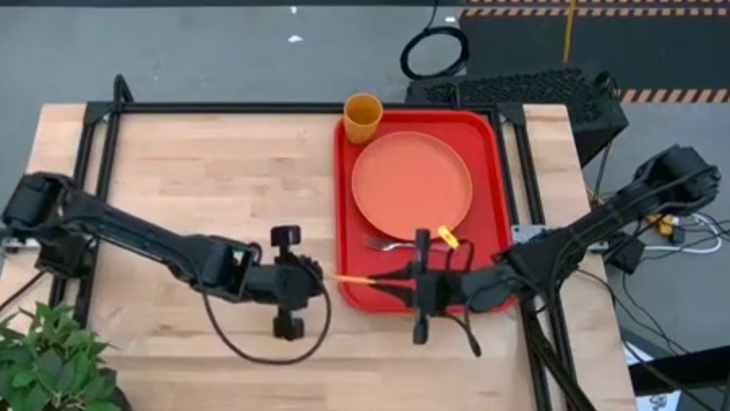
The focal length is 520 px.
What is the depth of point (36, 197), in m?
0.677
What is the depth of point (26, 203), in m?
0.670
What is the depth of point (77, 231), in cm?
64.5
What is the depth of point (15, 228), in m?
0.665
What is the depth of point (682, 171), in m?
0.700
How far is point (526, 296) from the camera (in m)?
0.760
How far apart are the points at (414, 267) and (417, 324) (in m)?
0.088
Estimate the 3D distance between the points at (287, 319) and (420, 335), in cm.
20.9
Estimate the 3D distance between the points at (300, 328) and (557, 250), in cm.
40.2
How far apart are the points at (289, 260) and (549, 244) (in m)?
0.397
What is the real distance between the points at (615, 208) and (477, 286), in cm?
21.6
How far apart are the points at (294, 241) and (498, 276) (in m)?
0.309
